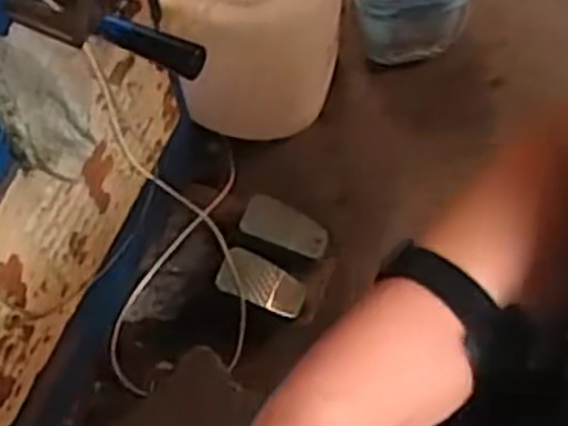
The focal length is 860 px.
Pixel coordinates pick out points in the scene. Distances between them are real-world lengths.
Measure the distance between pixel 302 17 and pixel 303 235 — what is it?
0.362 meters

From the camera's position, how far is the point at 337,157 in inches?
63.00

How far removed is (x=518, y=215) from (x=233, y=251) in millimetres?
974

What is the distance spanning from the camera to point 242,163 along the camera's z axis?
5.193 feet

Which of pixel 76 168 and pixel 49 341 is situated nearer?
pixel 76 168

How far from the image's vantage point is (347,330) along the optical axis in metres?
0.368

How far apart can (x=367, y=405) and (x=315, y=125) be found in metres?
1.260

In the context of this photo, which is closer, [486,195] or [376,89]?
[486,195]

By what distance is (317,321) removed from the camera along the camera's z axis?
4.382ft

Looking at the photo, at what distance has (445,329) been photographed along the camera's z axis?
1.246 feet

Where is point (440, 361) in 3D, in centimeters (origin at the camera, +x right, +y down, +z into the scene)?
(6.8, 6.5, 37.7)

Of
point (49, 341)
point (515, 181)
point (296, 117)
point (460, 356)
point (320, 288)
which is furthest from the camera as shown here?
point (296, 117)

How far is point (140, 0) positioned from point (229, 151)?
51.5 centimetres

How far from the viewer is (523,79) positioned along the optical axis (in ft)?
5.924

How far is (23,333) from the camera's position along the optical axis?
3.474 ft

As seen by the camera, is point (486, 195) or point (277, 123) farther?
point (277, 123)

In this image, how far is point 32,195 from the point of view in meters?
0.981

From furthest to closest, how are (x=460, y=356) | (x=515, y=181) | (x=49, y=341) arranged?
(x=49, y=341) → (x=515, y=181) → (x=460, y=356)

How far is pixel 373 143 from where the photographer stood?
1.594 m

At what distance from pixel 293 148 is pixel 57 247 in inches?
24.62

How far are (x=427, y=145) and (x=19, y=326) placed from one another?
825 millimetres

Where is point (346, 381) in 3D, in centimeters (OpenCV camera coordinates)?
(2.5, 6.7, 34.6)

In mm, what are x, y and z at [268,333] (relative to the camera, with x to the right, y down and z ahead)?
(-24, 193, 1381)
